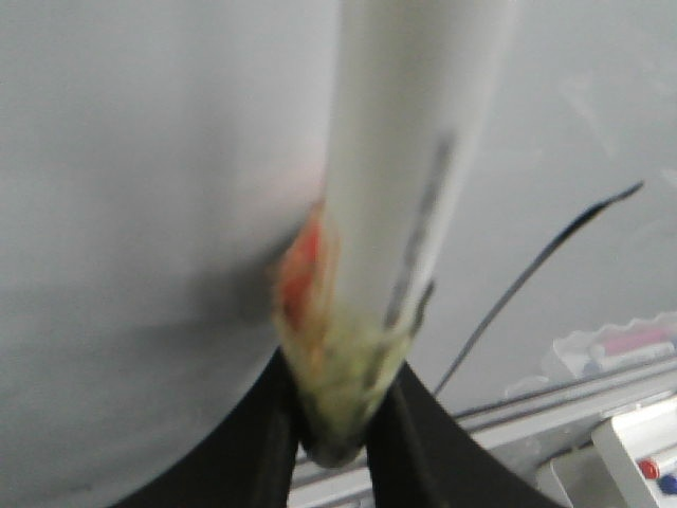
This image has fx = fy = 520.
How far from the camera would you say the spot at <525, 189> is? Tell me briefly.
11.6cm from the camera.
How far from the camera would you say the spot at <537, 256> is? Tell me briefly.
14.4cm from the camera.
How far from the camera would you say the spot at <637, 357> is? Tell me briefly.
27.4cm from the camera.
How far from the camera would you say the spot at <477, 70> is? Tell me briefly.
8.0cm from the camera.
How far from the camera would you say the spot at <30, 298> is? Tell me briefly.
8.7cm from the camera.
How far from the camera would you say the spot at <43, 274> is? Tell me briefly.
8.4cm from the camera.
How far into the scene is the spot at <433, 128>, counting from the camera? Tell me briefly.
About 8.2cm from the camera.
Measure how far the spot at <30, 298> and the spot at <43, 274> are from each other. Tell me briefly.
Looks like 0.7cm.
